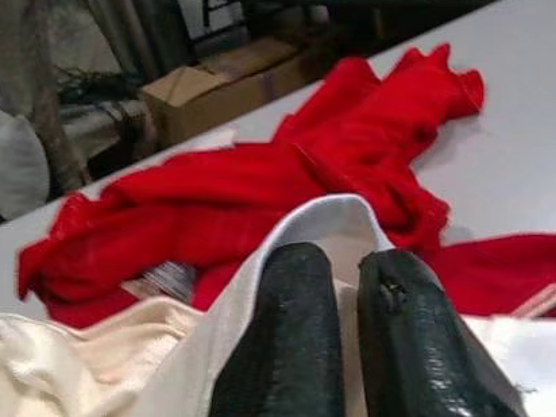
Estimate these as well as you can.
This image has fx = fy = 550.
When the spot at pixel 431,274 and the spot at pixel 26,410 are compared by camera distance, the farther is the spot at pixel 26,410.
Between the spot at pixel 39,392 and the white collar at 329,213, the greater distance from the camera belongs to the spot at pixel 39,392.
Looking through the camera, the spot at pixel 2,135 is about 1221 mm away.
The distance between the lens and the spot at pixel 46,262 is 277 mm.
